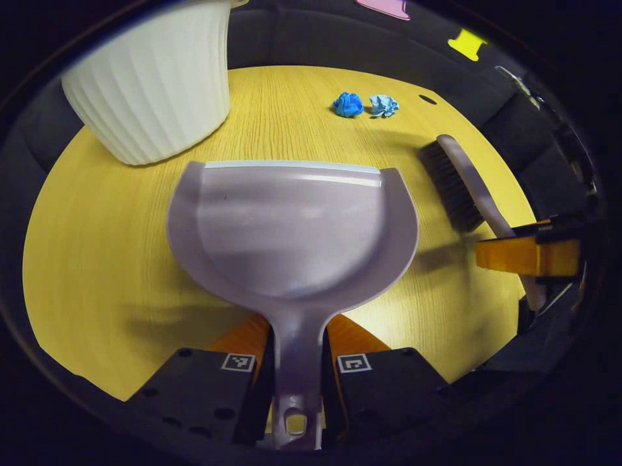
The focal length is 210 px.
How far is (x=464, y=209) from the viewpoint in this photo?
194mm

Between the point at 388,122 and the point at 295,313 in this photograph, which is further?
the point at 388,122

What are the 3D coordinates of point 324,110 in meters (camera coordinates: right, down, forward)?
(0.022, -0.192, 0.240)

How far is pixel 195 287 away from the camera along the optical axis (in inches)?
5.52

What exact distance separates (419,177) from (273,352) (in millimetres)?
247

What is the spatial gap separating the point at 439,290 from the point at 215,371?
20.2 cm

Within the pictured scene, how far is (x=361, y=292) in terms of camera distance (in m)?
0.13

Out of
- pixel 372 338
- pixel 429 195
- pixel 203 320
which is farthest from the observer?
pixel 429 195

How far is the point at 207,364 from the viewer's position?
0.06 m

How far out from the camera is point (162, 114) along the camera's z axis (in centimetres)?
11.7

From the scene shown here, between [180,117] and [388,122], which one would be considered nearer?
[180,117]

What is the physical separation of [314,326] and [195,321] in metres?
0.10

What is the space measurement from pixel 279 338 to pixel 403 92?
0.53m

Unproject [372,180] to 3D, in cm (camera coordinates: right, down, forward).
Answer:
(5.8, -5.5, 18.1)

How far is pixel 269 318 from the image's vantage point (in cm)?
10.8

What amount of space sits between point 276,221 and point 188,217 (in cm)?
7.2

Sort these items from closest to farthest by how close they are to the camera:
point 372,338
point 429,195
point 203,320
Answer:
point 372,338 < point 203,320 < point 429,195

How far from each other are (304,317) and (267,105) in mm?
285

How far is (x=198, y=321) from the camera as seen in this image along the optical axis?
0.429 feet

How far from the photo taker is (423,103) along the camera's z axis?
320 millimetres

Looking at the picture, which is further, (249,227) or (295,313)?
(249,227)

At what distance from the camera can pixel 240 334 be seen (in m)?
0.10

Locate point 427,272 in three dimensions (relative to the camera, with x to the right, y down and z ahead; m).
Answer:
(0.114, 0.042, 0.176)
